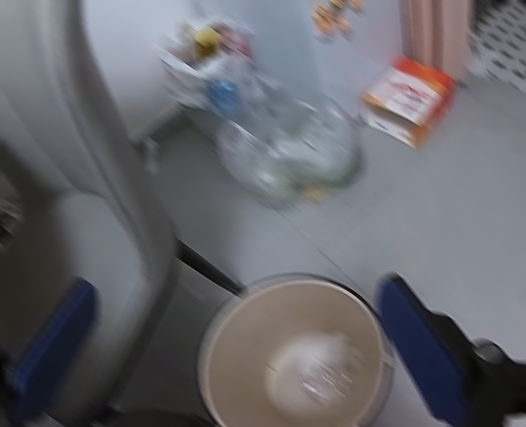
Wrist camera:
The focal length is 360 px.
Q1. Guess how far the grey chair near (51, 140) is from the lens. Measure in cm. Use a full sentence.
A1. The grey chair near (51, 140) is at a depth of 56.3 centimeters.

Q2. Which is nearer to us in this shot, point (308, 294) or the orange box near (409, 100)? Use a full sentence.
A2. Between point (308, 294) and the orange box near (409, 100), the lens is nearest to point (308, 294).

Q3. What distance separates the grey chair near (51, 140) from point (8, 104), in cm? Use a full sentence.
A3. The 3D distance between the grey chair near (51, 140) and point (8, 104) comes to 12.0 centimeters.

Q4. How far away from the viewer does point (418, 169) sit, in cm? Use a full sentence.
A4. From the viewpoint of this photo, point (418, 169) is 97.2 centimeters away.

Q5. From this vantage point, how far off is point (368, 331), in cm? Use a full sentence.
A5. Point (368, 331) sits 44.6 centimeters from the camera.

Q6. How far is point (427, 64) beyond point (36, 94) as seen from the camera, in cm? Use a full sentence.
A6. The depth of point (427, 64) exceeds that of point (36, 94) by 55.4 centimeters.

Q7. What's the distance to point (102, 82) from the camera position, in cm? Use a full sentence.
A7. The depth of point (102, 82) is 36.5 centimeters.

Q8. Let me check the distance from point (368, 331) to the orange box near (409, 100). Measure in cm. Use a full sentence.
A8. Measured point to point, point (368, 331) and the orange box near (409, 100) are 79.4 centimeters apart.

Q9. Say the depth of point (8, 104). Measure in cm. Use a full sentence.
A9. Relative to the camera, point (8, 104) sits at a depth of 51.7 centimeters.

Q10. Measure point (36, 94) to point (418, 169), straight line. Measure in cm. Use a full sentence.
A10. The estimated distance from point (418, 169) to point (36, 94) is 97.9 centimeters.

